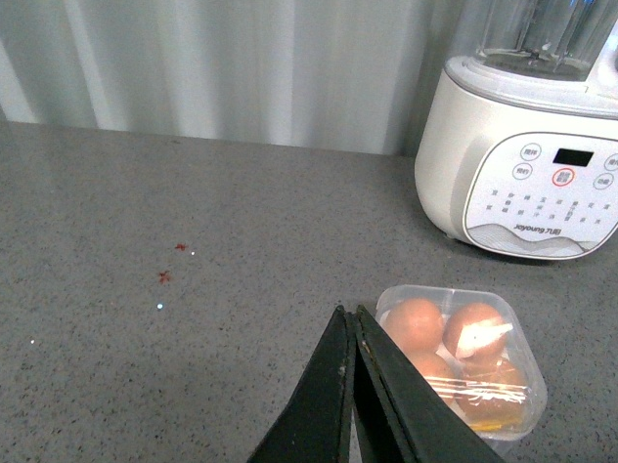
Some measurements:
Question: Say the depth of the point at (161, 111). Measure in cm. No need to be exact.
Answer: 63 cm

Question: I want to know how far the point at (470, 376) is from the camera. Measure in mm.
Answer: 236 mm

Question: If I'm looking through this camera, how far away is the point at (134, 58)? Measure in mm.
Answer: 581 mm

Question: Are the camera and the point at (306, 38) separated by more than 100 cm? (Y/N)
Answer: N

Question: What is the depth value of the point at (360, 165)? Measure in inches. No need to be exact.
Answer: 25 in

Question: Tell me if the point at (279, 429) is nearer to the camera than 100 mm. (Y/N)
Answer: Y

